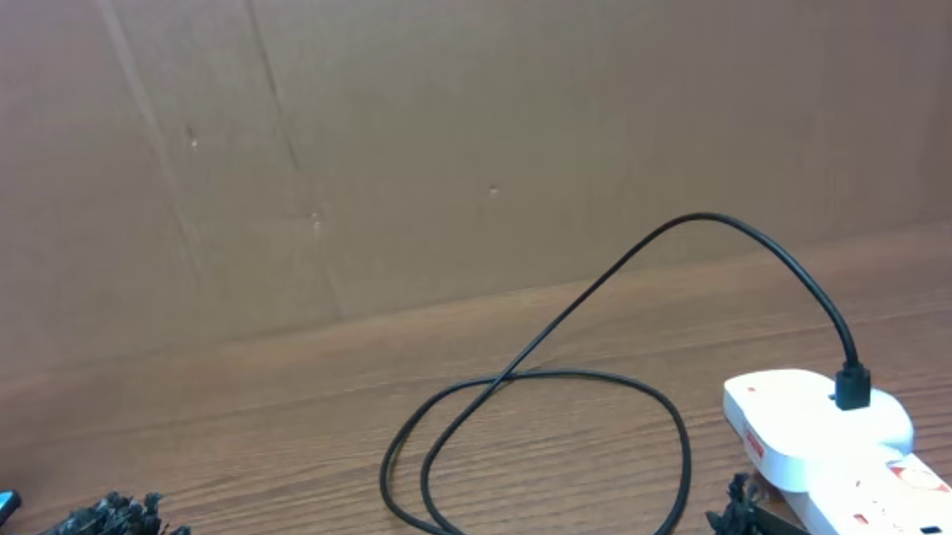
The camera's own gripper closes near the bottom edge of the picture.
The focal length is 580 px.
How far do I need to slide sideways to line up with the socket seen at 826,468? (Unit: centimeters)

The TCP must translate sideways to align with the socket seen at 826,468, by 18.7 cm to the right.

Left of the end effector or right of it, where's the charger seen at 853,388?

Aligning the TCP with the charger seen at 853,388 requires a shift to the right.

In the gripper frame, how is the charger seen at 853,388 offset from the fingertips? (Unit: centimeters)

The hand-frame displacement from the fingertips to the charger seen at 853,388 is 20.0 cm to the right, 7.5 cm down and 16.8 cm forward.

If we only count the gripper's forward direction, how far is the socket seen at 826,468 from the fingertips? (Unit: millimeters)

Looking down the gripper's axis, the fingertips are behind the socket seen at 826,468 by 152 mm.

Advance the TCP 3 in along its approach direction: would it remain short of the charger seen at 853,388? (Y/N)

Y

